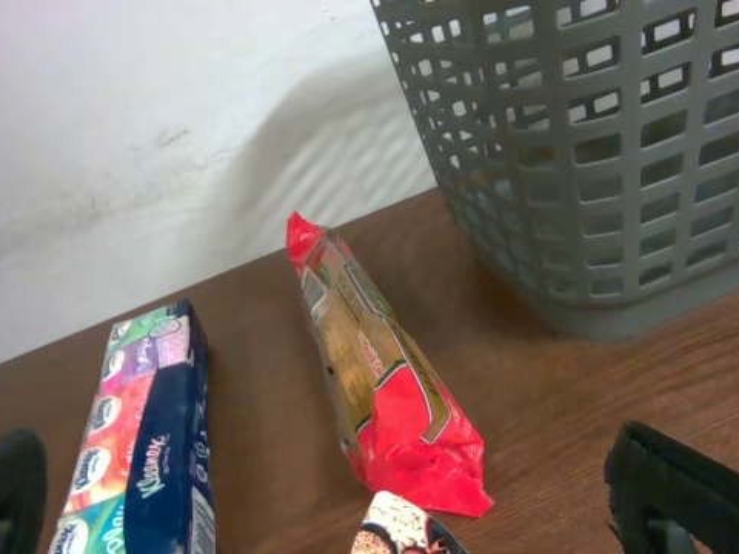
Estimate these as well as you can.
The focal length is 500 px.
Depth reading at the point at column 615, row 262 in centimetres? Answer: The point at column 615, row 262 appears at a camera distance of 30.3 cm.
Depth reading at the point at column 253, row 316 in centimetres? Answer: The point at column 253, row 316 appears at a camera distance of 50.5 cm.
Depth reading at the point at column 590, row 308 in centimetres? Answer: The point at column 590, row 308 appears at a camera distance of 32.3 cm.
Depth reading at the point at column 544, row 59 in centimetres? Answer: The point at column 544, row 59 appears at a camera distance of 21.7 cm.
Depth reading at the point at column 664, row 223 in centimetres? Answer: The point at column 664, row 223 appears at a camera distance of 27.7 cm.
